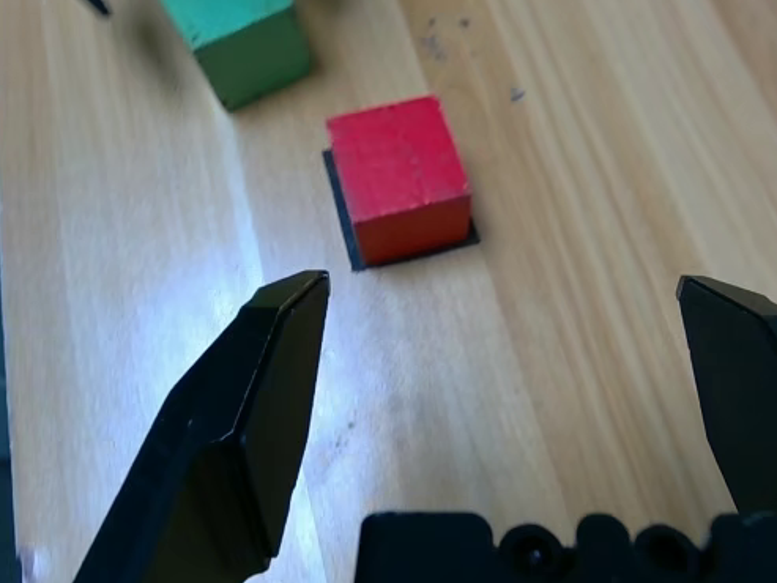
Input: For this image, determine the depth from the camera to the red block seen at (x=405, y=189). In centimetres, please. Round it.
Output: 20 centimetres
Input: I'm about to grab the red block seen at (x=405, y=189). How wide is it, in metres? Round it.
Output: 0.04 metres
